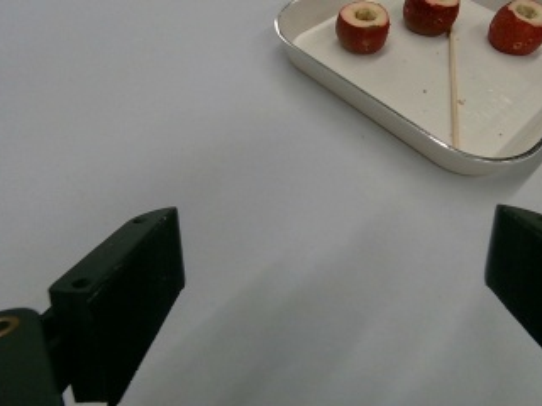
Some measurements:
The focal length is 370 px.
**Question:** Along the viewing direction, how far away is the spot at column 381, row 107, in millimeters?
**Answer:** approximately 161 millimeters

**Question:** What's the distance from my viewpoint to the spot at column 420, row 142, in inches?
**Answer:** approximately 6.2 inches

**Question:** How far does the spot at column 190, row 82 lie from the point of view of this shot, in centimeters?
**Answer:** approximately 20.1 centimeters

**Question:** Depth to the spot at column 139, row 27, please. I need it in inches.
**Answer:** approximately 9.1 inches

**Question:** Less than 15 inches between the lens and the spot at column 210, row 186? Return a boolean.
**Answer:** true

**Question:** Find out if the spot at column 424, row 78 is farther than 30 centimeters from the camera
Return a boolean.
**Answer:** false

